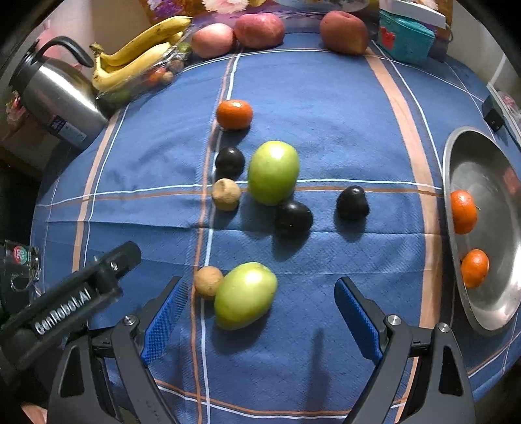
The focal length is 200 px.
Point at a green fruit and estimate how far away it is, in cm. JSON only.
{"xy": [246, 295], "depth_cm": 12.0}
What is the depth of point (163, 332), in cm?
7.5
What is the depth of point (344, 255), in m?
0.145
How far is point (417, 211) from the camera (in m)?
0.136
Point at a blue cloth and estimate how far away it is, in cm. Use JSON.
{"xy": [325, 97], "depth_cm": 17.8}
